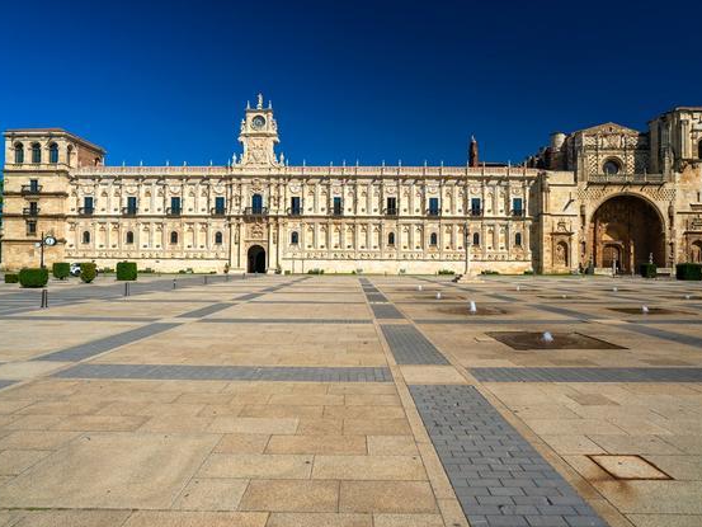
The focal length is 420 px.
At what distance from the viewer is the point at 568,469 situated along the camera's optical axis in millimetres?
4152

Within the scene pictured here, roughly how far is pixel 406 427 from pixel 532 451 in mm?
1410

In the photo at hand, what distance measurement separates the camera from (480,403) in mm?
6122

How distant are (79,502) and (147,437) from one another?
4.27 feet

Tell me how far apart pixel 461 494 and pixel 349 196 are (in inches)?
2231

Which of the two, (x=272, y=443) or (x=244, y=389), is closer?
(x=272, y=443)

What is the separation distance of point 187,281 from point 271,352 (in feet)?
104

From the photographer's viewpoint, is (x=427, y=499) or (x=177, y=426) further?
(x=177, y=426)

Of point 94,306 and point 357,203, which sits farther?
point 357,203

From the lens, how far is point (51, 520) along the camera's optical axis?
3.28 meters

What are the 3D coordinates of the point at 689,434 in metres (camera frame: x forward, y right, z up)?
(5.00, 3.94, -1.99)

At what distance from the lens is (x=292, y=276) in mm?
52265

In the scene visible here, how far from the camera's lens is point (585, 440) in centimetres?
484

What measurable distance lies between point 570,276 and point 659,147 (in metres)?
22.9

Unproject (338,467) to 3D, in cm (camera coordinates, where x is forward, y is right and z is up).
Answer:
(419, -13, -201)

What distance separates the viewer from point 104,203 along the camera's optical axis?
194 ft

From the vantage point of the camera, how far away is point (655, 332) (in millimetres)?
12436

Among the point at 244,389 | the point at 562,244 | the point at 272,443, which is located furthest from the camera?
the point at 562,244

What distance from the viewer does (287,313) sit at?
53.1 feet

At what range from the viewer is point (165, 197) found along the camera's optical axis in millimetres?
58917

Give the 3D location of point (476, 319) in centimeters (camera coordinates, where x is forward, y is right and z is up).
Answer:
(1486, 438, -194)

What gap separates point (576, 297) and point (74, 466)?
2489 centimetres

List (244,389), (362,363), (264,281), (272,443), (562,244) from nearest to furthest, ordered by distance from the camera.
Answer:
(272,443)
(244,389)
(362,363)
(264,281)
(562,244)
